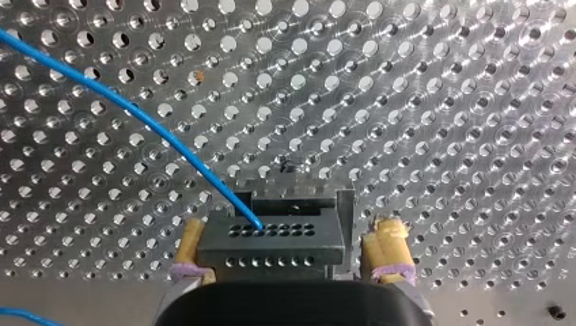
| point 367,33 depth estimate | 23.5 centimeters |
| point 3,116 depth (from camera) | 25.3 centimeters |
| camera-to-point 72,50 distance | 23.8 centimeters |
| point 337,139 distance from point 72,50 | 16.6 centimeters |
